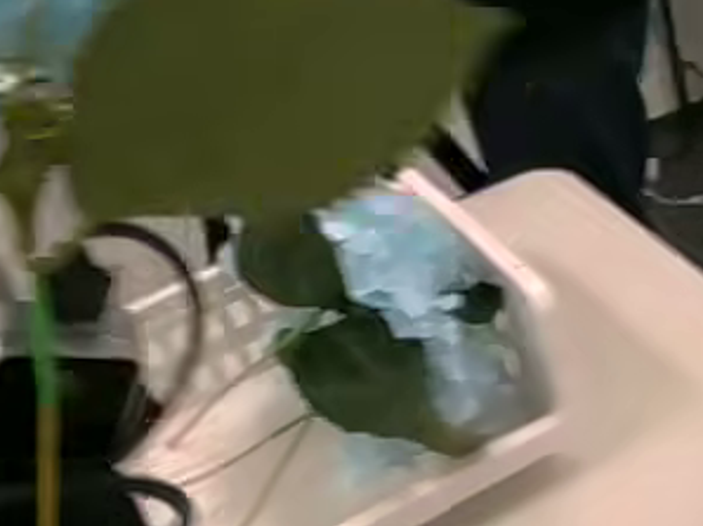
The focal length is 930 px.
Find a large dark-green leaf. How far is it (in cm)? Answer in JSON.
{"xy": [357, 371], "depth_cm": 58.6}
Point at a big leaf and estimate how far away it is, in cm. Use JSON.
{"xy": [286, 263], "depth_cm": 59.8}
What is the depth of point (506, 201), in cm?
94.9
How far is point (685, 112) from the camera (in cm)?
261.5
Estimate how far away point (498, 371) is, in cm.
67.6
